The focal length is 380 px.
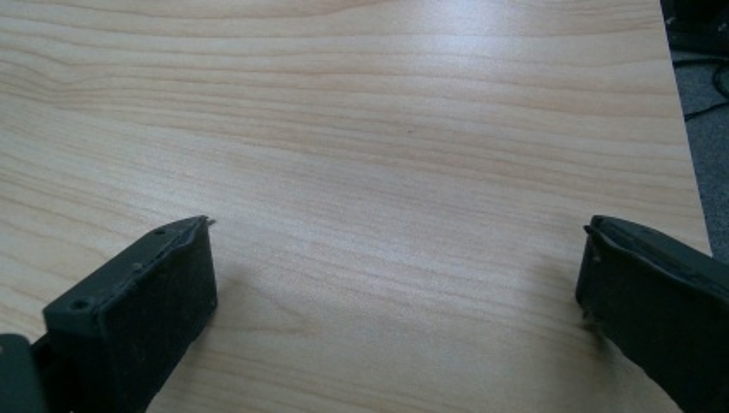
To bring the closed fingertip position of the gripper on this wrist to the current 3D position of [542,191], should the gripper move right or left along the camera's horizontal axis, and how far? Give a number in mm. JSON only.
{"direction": "right", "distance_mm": 44}

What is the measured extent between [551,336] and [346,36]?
11.9 centimetres

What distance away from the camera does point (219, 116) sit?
12.3 centimetres

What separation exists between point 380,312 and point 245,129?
2.83 inches

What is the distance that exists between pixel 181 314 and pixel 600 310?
8.5cm

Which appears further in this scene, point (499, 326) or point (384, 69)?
point (384, 69)

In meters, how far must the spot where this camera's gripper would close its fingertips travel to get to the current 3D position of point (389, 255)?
0.012

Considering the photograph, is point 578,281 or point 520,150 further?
point 520,150

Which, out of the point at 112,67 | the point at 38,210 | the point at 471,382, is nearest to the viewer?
the point at 471,382

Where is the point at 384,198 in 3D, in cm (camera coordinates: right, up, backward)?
(0.6, 0.2, -11.0)

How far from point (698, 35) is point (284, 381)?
155.0cm

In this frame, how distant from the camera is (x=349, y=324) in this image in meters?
0.094

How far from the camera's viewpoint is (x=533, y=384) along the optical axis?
0.288ft

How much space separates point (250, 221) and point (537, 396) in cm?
8.6

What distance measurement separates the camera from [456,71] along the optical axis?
0.433ft

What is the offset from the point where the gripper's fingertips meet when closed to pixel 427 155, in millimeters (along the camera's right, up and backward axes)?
(11, 22, -4)

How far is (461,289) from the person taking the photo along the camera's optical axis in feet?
0.321

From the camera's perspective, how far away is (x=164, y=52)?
0.137m

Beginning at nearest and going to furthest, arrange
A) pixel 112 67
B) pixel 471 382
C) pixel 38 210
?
pixel 471 382, pixel 38 210, pixel 112 67

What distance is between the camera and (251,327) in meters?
0.094

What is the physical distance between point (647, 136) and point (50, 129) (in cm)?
19.4

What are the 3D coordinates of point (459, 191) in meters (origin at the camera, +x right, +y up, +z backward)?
(0.028, 0.004, -0.111)

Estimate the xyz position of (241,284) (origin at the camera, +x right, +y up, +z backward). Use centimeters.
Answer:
(-3.2, -2.1, -9.9)

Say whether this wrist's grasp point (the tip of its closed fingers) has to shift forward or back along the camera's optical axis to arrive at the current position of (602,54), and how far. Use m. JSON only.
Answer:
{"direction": "forward", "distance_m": 0.024}

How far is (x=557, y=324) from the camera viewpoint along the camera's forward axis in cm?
9.4

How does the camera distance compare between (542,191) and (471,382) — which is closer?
(471,382)

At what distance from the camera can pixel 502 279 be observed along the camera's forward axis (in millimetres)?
99
